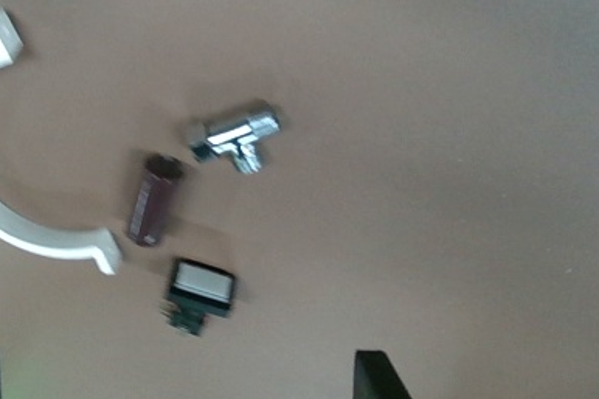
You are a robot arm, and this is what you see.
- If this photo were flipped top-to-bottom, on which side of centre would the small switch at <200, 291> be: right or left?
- Left.
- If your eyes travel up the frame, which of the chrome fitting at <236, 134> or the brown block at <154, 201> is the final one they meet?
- The chrome fitting.
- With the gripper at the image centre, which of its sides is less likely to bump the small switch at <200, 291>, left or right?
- Right.
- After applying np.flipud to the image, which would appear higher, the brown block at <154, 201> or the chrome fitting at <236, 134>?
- The brown block.
